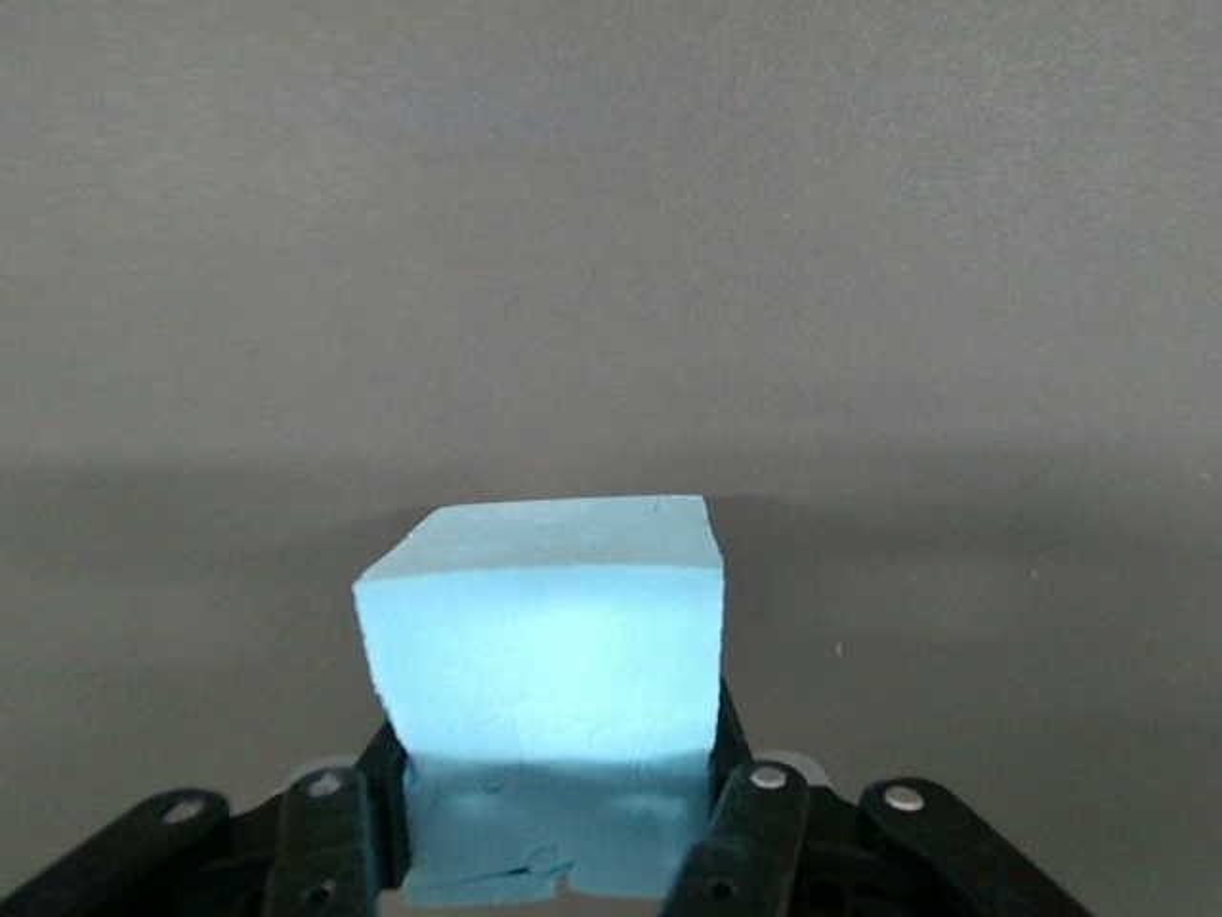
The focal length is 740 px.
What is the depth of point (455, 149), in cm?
18.6
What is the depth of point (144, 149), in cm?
18.5
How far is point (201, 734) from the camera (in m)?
0.220
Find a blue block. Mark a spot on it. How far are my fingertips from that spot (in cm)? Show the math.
Where the fingertips would meet: pixel (570, 746), depth ~ 16.4 cm
Blue block: pixel (545, 635), depth ~ 12.0 cm
Ahead = object depth - fingertip depth = 12.0 - 16.4 = -4.4 cm
Right of the fingertips ~ -0.1 cm
Down from the fingertips ~ -3.5 cm
Total distance = sqrt(ahead**2 + right**2 + down**2) = sqrt((-4.4)**2 + (-0.1)**2 + (-3.5)**2) = 5.6 cm
